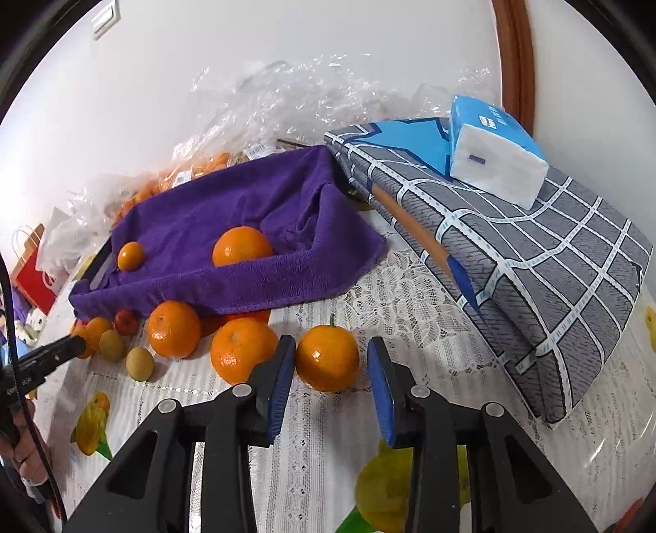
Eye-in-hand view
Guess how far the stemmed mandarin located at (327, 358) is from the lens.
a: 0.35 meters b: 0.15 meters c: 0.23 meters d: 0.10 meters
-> d
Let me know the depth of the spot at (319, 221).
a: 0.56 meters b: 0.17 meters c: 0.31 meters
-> b
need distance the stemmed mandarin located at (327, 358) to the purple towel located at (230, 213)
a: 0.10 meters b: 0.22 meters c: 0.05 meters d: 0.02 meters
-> b
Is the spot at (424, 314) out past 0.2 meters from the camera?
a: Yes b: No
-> b
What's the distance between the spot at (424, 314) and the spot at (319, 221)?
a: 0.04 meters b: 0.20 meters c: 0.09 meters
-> c
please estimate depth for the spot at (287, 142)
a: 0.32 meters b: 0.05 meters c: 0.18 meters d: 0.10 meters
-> a
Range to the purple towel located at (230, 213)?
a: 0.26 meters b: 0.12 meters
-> a
